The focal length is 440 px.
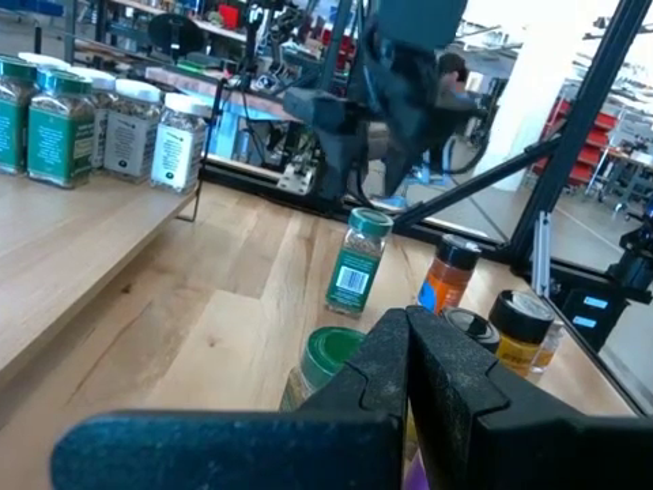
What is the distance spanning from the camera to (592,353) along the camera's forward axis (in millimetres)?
531

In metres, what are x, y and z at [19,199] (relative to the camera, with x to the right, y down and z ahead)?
(-0.276, -0.041, 0.417)

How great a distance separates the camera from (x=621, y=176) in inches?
171.36

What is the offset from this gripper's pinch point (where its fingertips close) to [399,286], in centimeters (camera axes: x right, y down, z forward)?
(7.7, 3.4, 46.3)

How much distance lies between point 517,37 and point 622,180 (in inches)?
75.46

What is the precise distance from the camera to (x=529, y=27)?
3.700 meters

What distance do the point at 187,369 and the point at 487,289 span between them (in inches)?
18.54

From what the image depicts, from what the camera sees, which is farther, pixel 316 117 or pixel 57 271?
pixel 316 117

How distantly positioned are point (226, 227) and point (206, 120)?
13.8 cm

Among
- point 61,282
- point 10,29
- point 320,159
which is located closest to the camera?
point 61,282

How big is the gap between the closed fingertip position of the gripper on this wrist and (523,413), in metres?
0.054

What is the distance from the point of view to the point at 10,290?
0.299m

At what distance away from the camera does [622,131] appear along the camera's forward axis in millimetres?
4196

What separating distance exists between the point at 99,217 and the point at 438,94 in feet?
1.067

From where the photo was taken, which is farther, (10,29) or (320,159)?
(10,29)

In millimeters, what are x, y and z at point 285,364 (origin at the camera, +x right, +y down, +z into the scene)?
(-34, 99, 370)

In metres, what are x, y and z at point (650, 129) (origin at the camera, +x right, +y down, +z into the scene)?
(3.212, -1.141, 4.089)

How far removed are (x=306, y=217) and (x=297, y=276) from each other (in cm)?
21.8

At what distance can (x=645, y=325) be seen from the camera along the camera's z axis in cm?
301.0

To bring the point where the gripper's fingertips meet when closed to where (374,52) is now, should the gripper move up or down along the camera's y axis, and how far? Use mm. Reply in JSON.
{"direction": "up", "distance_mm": 183}

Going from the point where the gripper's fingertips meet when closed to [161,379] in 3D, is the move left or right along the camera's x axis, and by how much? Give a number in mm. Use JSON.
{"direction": "left", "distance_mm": 136}

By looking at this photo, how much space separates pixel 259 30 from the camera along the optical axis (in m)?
2.624

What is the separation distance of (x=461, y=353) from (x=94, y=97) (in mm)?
510

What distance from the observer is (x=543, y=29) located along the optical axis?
3660mm

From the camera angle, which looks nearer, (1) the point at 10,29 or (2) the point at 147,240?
(2) the point at 147,240

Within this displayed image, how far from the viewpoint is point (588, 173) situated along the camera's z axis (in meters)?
4.486

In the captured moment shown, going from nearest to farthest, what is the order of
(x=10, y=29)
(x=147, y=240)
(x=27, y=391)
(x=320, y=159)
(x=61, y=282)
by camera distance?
1. (x=27, y=391)
2. (x=61, y=282)
3. (x=147, y=240)
4. (x=320, y=159)
5. (x=10, y=29)
